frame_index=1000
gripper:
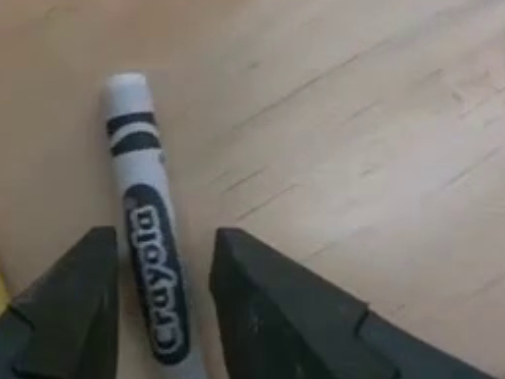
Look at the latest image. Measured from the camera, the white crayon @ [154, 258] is 4 inches away.
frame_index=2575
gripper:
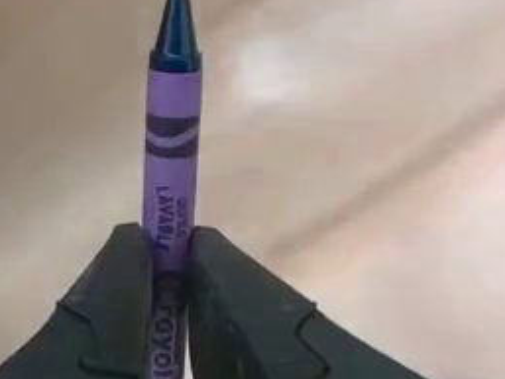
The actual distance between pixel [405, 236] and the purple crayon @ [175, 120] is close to 4 inches.
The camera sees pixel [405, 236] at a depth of 7 inches.
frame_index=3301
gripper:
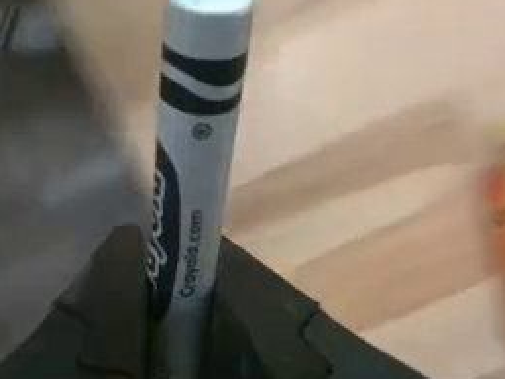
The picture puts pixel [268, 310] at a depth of 3 inches.
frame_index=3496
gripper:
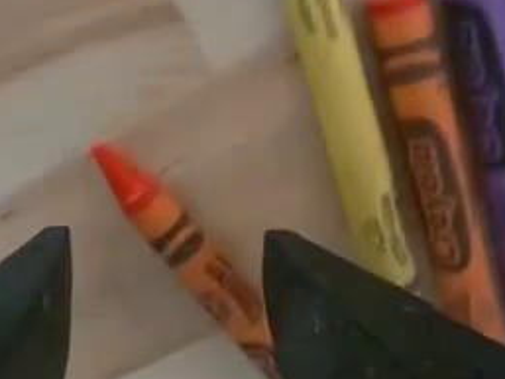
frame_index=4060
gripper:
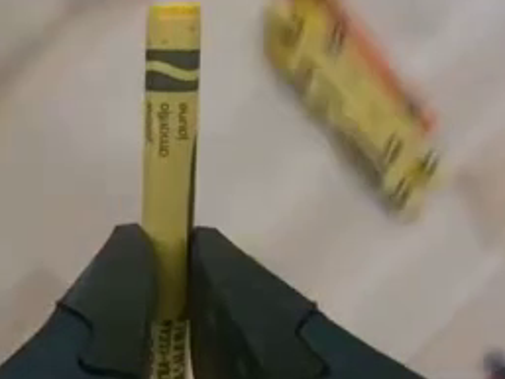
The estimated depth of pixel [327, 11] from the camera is 10 inches.
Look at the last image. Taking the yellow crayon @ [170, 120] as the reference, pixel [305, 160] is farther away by 6 inches.
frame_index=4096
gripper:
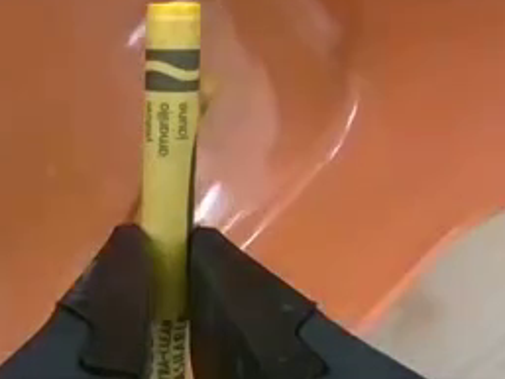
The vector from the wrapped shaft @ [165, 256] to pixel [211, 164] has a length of 6 inches.
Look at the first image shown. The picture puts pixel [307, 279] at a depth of 3 inches.
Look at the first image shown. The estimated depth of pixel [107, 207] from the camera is 4 inches.
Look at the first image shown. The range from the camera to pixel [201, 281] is 4 inches.
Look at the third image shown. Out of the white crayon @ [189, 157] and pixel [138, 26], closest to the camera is the white crayon @ [189, 157].
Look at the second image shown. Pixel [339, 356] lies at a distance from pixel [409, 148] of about 4 inches.
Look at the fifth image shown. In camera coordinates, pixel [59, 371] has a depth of 2 inches.
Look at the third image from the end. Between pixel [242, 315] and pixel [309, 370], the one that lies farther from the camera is pixel [242, 315].
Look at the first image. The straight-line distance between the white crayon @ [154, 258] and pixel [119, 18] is 2 inches.
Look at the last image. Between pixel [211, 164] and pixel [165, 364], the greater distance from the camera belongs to pixel [211, 164].
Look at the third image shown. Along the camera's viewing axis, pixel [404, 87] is 11 inches out.
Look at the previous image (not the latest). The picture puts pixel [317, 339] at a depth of 3 inches.
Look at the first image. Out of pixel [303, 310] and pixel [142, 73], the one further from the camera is pixel [142, 73].
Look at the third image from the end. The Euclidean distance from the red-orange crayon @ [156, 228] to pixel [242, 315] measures 1 inch.
